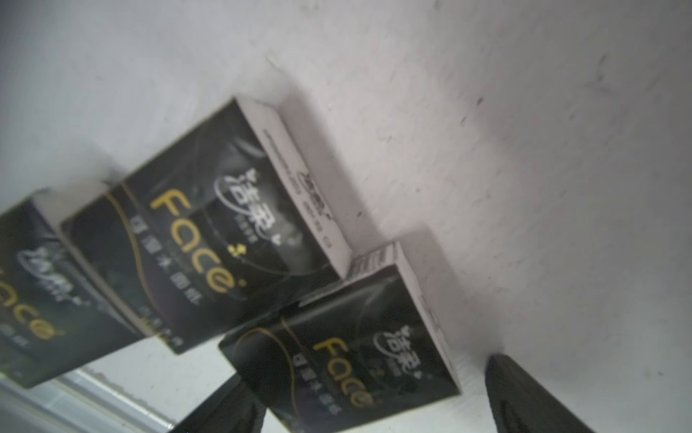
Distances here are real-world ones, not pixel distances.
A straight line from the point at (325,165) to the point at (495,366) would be 3.4 inches long.
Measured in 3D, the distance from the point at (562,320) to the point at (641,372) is 1.5 inches.
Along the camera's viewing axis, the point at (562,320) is 3.2 inches out.
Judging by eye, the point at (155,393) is 4.4 inches from the camera.
